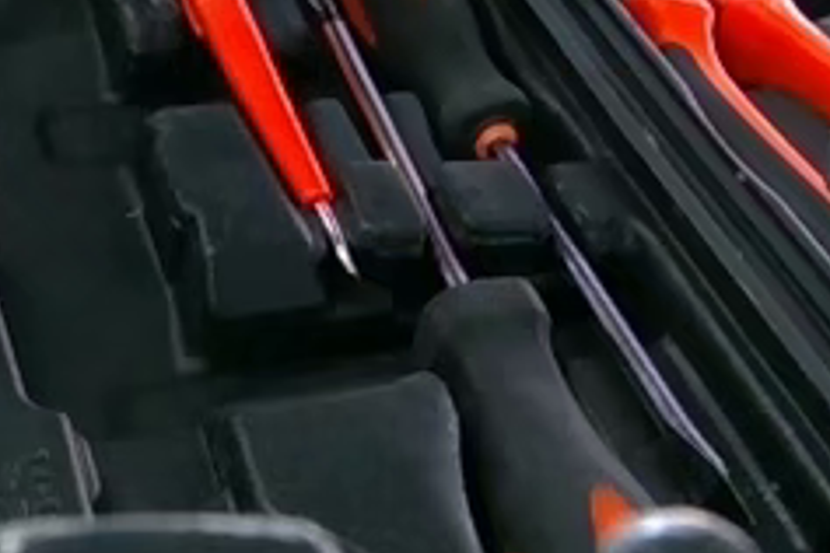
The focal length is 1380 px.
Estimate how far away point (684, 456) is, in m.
0.216
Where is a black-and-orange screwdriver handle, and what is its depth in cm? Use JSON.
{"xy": [411, 12], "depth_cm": 29.2}
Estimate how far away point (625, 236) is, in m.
0.247
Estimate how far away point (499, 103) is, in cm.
27.1
